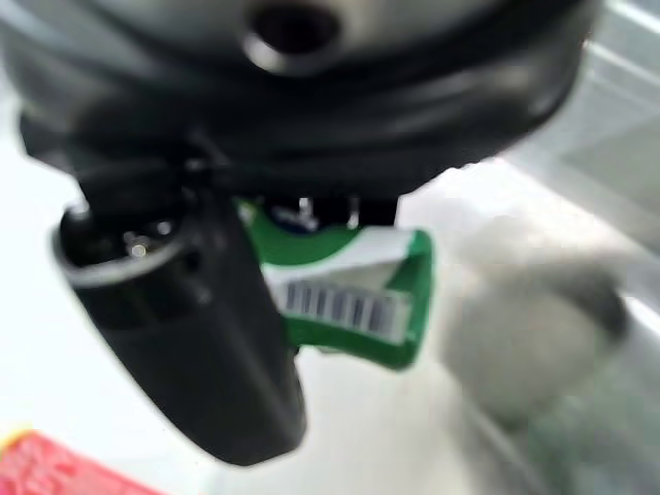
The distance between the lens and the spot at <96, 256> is 56 mm.
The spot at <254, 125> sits 49 mm from the camera.
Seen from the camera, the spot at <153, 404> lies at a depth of 61 mm.
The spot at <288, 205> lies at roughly 91 mm from the camera.
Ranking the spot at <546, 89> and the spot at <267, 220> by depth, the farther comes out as the spot at <267, 220>.
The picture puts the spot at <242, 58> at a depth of 43 mm.
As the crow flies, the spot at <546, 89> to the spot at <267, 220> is 71 mm.
